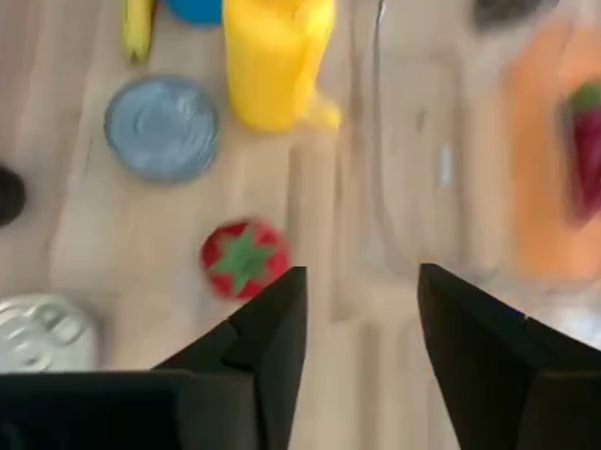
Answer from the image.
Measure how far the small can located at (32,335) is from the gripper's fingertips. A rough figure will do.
27 centimetres

